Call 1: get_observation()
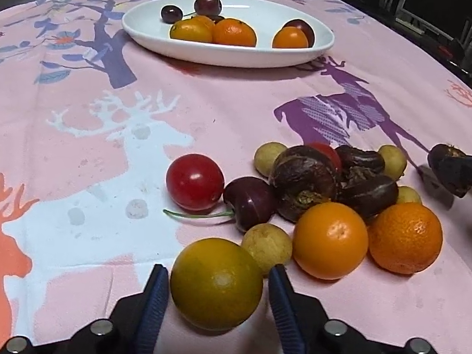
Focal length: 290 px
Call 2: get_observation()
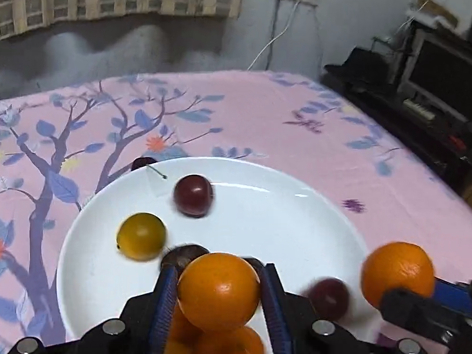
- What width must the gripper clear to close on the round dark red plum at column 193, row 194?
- ~3.7 centimeters.
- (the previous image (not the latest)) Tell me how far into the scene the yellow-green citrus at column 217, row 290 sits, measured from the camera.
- ~10.2 centimeters.
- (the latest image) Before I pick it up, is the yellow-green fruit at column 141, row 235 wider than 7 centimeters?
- No.
